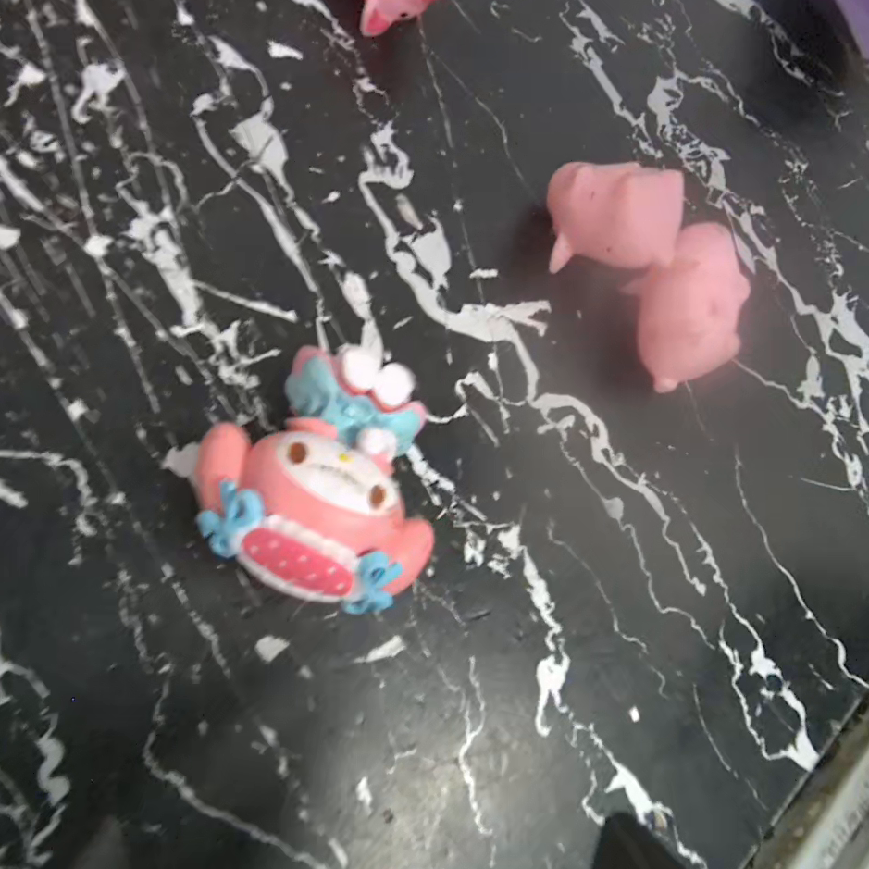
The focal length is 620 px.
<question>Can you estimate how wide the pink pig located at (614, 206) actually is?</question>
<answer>3.9 cm</answer>
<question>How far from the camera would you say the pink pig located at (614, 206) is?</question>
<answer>18.8 cm</answer>
